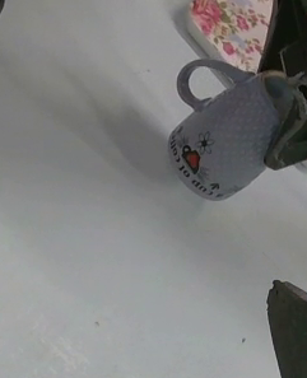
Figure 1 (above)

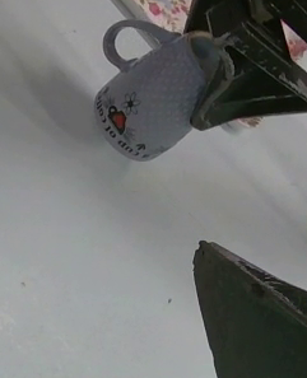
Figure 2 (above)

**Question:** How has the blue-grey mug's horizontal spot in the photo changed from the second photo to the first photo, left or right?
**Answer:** right

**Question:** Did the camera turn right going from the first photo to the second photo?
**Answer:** yes

